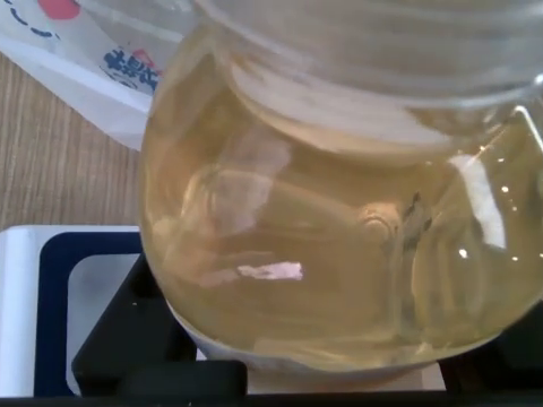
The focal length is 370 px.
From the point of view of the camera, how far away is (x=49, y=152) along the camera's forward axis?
21.8cm

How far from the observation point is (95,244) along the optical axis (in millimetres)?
164

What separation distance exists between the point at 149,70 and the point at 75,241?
159 mm

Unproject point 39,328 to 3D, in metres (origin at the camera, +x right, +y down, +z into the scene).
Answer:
(-0.092, 0.050, 0.146)

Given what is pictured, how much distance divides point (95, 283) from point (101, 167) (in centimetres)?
10.2

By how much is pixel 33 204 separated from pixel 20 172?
19 mm

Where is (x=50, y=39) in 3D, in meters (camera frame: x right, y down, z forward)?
(-0.103, -0.076, 0.169)

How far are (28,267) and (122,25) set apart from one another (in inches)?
7.80

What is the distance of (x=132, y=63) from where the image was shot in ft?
0.86

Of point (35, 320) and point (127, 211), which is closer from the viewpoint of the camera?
point (35, 320)

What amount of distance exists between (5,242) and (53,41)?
9.4 cm

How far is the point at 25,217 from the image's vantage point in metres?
0.20

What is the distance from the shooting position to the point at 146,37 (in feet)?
0.92

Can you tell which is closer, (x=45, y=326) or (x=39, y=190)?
(x=45, y=326)

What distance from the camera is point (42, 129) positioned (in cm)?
21.9

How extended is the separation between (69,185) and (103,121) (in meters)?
0.06

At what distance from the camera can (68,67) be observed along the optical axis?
15.5cm

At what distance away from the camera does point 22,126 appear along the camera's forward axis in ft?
0.70

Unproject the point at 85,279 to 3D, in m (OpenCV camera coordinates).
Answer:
(-0.079, 0.032, 0.156)

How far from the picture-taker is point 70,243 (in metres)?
0.16

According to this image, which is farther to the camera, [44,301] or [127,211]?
[127,211]
